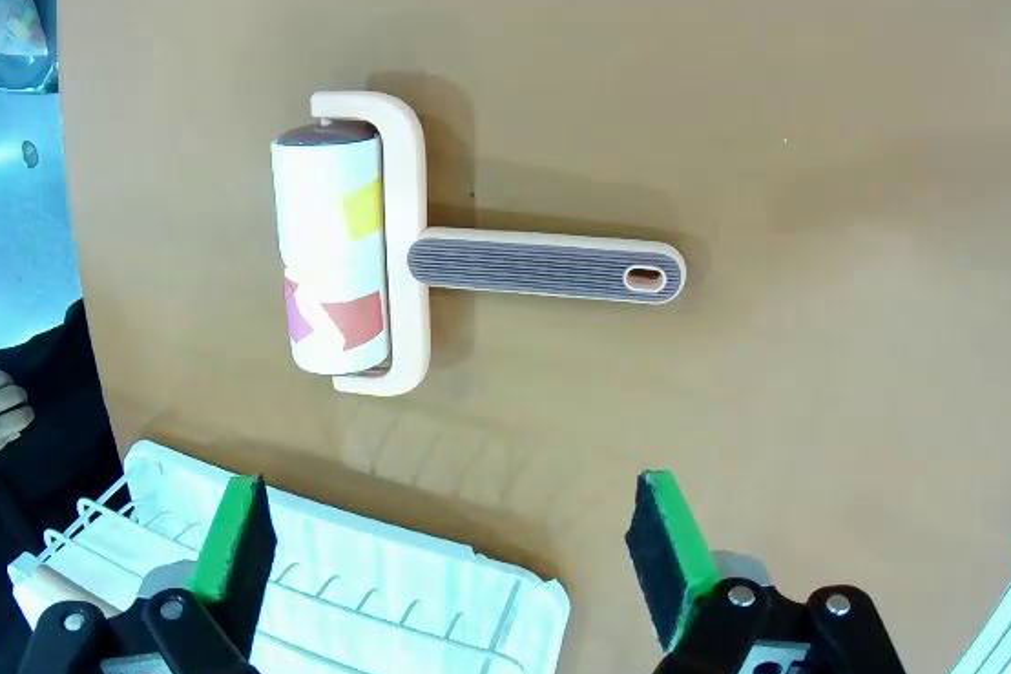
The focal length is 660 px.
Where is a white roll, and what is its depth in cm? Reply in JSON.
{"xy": [325, 167], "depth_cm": 24.8}
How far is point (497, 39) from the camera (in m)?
0.261
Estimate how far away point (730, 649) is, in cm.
8.6
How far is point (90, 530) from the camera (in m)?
0.361
